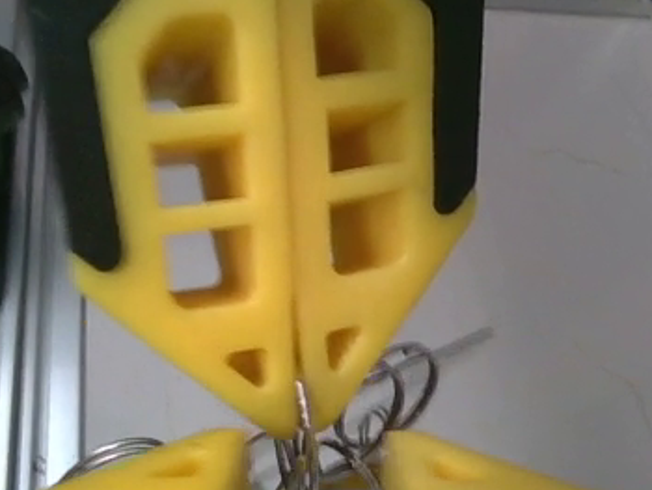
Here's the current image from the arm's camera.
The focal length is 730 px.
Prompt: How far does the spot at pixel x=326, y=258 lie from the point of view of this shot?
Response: 9.1 cm

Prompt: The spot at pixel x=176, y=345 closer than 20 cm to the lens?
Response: yes

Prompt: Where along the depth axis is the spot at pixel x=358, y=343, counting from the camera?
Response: 9.7 cm

